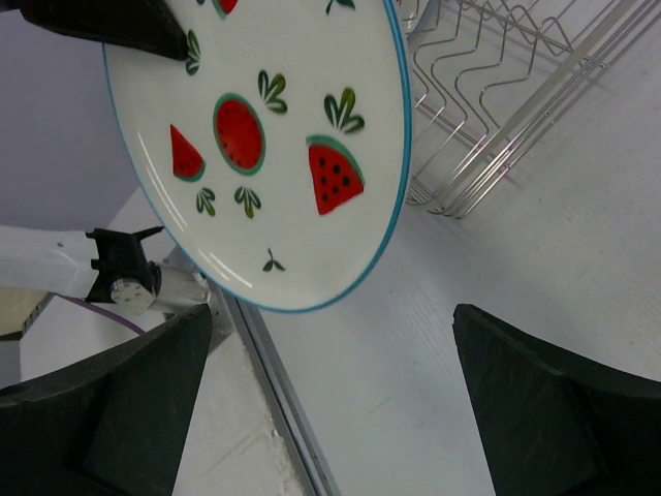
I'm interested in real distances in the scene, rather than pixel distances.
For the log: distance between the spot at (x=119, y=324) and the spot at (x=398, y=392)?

Approximately 0.540 meters

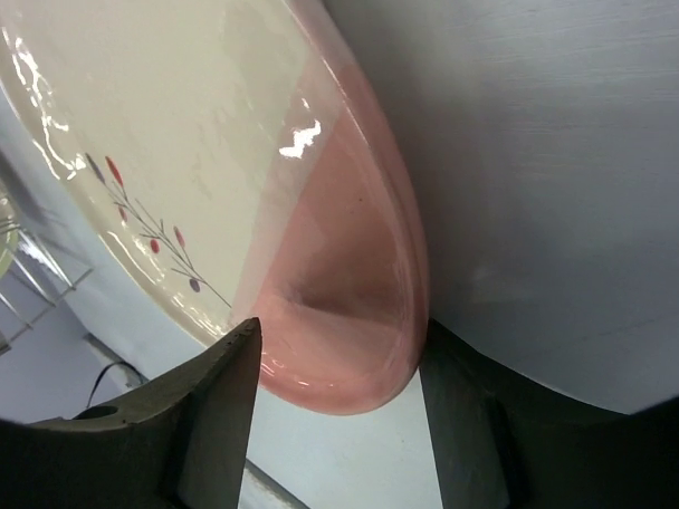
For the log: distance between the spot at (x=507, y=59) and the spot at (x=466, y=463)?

Approximately 0.081 meters

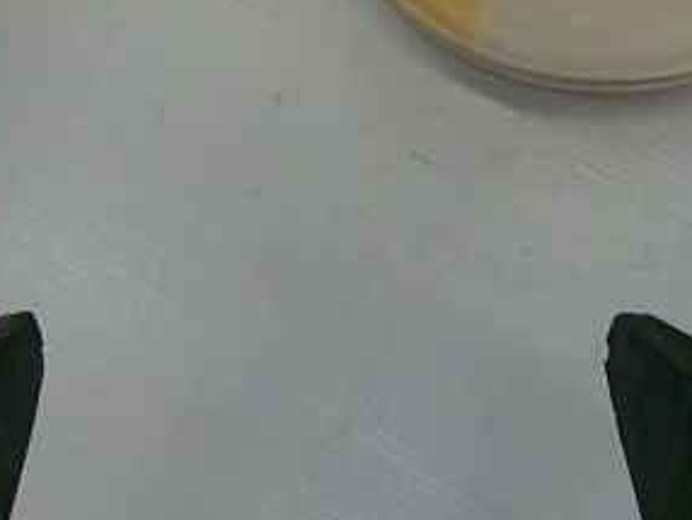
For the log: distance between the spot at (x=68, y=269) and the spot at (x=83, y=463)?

Approximately 0.078 meters

